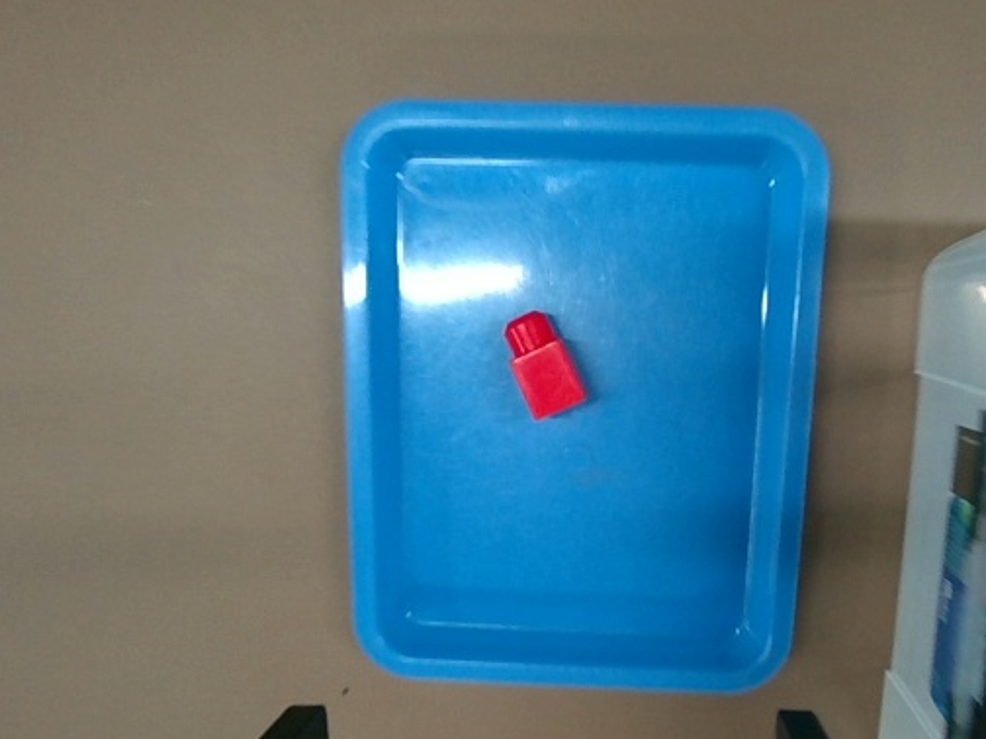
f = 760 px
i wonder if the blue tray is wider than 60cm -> No.
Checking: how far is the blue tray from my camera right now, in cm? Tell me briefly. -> 47.0cm or so.
